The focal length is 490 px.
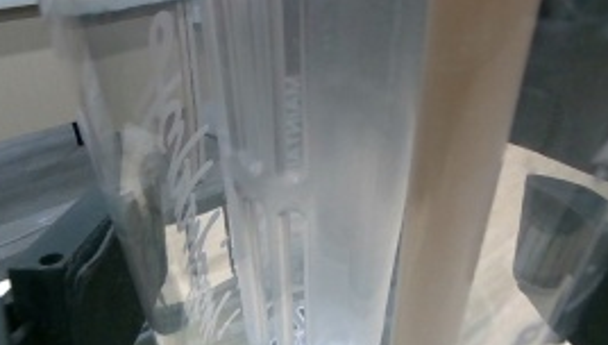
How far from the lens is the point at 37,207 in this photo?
1.68 meters

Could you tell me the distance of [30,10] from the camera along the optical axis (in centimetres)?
137.2

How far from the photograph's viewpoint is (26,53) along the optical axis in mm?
1415

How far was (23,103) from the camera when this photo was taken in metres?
1.47

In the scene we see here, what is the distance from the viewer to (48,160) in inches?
78.24
